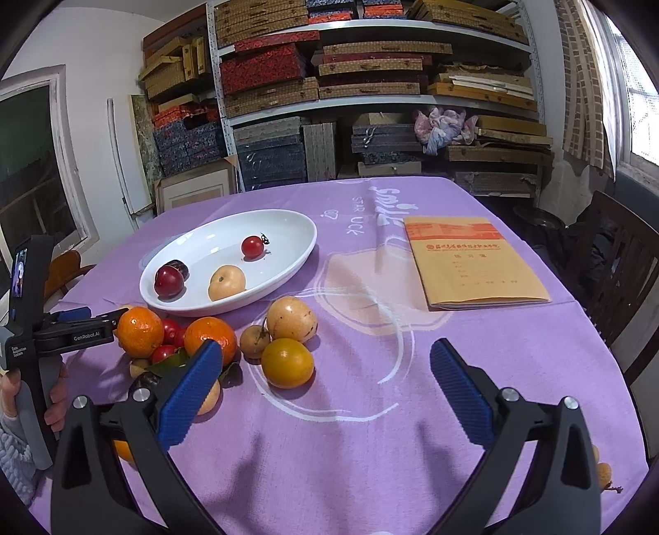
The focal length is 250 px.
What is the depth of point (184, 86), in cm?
114.3
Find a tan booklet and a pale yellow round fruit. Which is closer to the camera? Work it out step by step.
Tan booklet: at (468, 266), depth ≈ 26.4 cm
Pale yellow round fruit: at (289, 318), depth ≈ 19.4 cm
Compare the depths: 19.4 < 26.4
Closer: pale yellow round fruit
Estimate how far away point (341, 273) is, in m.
0.29
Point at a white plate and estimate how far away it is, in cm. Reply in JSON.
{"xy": [211, 246], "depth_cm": 39.6}
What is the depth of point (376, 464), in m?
0.12
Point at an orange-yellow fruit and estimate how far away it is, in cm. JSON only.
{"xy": [202, 329], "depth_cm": 18.6}
